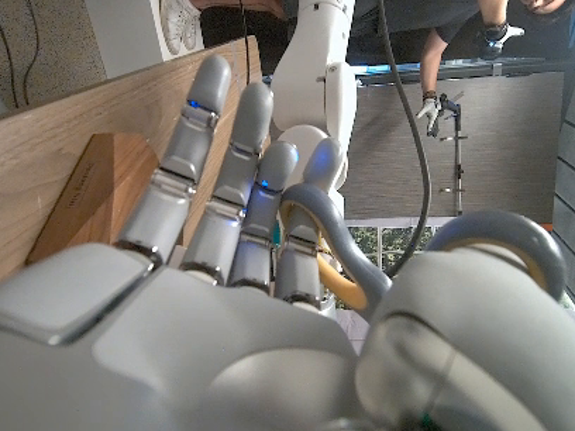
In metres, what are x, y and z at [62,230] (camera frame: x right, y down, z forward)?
(-0.168, 0.010, 0.242)

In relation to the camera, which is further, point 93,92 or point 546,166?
point 546,166

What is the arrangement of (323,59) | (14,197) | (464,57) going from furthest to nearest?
(464,57) > (323,59) > (14,197)

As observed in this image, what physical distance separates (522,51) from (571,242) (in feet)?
3.43

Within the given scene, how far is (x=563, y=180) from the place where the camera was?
1817 millimetres

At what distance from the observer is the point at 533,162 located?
1.83 metres

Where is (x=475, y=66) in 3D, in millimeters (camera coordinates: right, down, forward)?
(1071, -780, 1732)

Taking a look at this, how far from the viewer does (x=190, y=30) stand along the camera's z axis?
1554 mm

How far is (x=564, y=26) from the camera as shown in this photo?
5.229ft

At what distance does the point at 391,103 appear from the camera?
6.066ft

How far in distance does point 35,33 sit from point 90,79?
242 mm

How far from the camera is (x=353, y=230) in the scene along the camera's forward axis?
4.113ft

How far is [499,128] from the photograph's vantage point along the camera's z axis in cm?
180.6

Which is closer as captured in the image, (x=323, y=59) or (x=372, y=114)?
(x=323, y=59)

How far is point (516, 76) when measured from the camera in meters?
1.72

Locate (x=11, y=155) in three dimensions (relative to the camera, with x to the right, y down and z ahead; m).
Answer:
(-0.190, -0.038, 0.224)

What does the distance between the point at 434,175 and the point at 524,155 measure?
0.53m

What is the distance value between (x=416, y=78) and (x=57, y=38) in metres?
1.73

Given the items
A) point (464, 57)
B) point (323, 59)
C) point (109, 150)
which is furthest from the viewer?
point (464, 57)

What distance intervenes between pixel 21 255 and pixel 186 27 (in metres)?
1.58

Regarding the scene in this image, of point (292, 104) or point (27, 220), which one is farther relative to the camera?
point (292, 104)

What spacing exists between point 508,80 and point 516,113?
181 millimetres

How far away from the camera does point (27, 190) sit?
0.770 ft
